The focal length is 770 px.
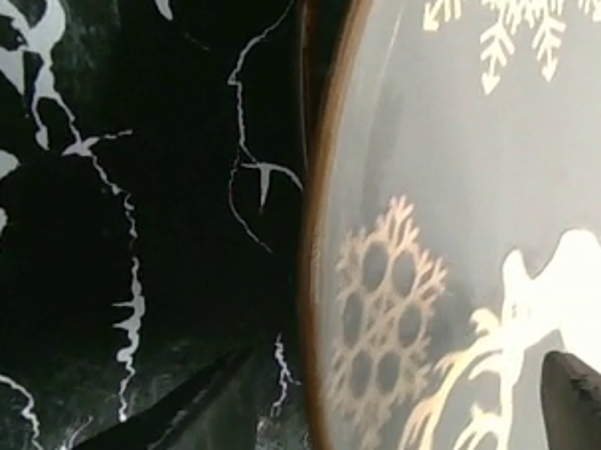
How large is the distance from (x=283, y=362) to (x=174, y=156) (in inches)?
2.21

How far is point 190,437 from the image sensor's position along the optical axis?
0.10 m

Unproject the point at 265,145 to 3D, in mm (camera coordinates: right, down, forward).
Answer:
(-6, -15, 155)

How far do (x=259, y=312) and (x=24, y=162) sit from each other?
0.06 meters

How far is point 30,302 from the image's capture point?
0.440 feet

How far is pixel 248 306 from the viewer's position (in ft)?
0.54

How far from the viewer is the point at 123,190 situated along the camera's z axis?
0.456 ft

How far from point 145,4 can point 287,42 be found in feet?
0.10

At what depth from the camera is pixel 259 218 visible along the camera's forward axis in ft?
0.52

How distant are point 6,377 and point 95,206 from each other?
0.106 feet

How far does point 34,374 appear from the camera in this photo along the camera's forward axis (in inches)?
5.44

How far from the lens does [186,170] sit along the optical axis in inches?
5.73

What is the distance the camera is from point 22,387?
0.452 feet

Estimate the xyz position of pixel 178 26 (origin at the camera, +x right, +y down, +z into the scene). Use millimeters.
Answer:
(-20, -33, 137)

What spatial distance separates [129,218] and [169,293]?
0.058ft

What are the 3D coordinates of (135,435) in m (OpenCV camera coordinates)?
(-0.021, 0.027, 0.102)

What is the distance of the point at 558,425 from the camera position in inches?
4.95
